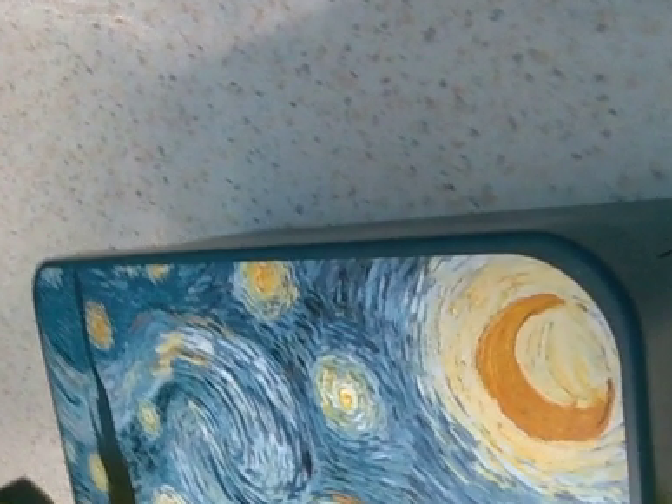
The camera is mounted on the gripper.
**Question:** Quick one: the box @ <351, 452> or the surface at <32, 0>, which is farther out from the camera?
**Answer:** surface at <32, 0>

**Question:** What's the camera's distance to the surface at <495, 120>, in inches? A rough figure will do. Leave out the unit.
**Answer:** 7

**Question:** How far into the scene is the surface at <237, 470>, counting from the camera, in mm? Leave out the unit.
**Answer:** 140

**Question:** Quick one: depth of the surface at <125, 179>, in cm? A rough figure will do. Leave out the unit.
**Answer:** 30

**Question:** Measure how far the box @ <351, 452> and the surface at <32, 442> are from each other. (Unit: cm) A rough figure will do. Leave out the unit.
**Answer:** 38

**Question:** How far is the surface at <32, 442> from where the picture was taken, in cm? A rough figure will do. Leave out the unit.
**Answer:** 43

